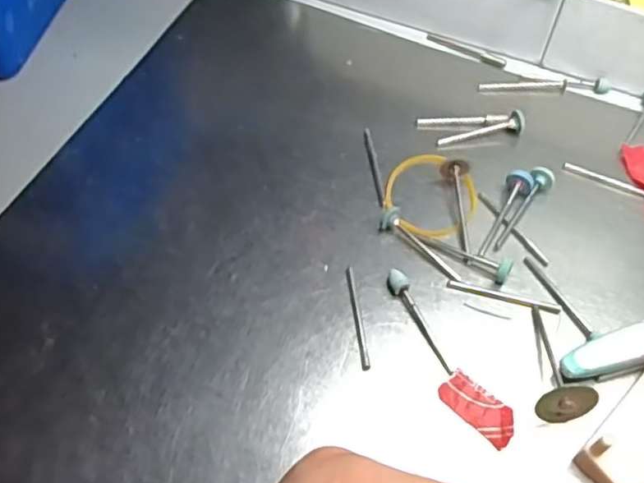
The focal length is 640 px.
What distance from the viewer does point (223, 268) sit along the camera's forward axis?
255 mm

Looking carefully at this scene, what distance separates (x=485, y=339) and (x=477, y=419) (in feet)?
0.105

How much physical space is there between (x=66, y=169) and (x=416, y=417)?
0.185 m

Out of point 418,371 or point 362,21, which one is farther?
point 362,21

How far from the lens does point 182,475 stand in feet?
0.674

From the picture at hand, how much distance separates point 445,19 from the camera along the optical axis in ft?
1.117

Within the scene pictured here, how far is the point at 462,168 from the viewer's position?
275 millimetres

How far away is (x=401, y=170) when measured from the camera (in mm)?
285

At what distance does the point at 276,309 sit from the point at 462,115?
13.3cm

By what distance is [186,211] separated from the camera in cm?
27.5

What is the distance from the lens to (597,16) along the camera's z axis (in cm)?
30.2

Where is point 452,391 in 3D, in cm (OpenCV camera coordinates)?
(4.6, 5.3, 22.1)

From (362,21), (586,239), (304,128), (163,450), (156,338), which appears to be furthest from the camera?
(362,21)

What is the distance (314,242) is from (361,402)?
0.235 feet

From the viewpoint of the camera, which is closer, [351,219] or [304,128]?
[351,219]

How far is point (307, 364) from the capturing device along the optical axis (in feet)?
0.753

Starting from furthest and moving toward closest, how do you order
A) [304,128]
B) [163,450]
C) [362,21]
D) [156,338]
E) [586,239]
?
[362,21] > [304,128] > [586,239] > [156,338] > [163,450]

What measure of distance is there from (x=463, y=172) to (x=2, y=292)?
0.623 ft

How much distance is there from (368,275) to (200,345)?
69mm

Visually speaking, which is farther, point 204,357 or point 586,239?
point 586,239

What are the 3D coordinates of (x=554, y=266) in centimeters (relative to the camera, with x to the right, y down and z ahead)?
(9.4, 1.0, 25.4)

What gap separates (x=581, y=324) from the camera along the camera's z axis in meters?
0.236

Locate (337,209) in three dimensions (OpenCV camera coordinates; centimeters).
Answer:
(0.7, -1.3, 27.2)
